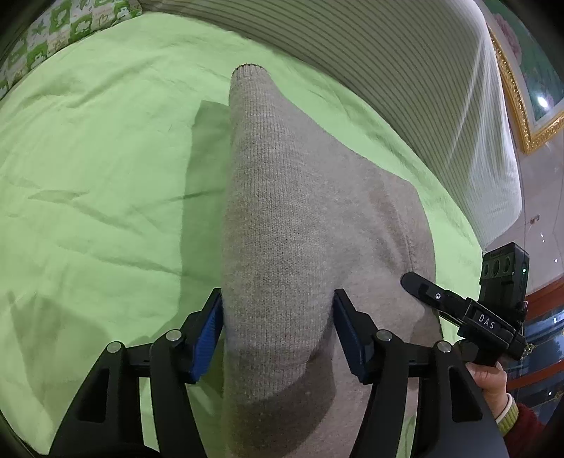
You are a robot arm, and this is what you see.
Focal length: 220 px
At which pixel can you see a beige-grey knit garment, and how far away, in m?
column 282, row 218, 0.099 meters
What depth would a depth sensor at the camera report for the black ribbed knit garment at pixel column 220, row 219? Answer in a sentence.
The camera can't see the black ribbed knit garment from here.
Work out which of the green bedsheet at pixel column 99, row 169 and the spot at pixel column 414, row 373 is closer to the camera. Answer in a sentence.
Of the green bedsheet at pixel column 99, row 169 and the spot at pixel column 414, row 373, the camera is closer to the spot at pixel column 414, row 373.
